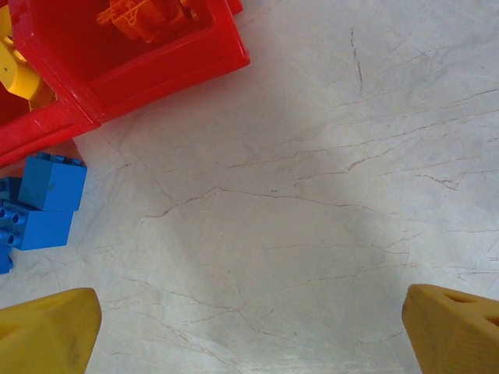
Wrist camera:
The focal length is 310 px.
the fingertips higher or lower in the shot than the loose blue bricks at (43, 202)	lower
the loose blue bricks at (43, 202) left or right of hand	left
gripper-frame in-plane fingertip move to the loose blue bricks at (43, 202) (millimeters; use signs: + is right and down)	[-159, 42]
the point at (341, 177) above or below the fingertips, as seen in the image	above
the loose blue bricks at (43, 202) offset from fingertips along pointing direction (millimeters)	137
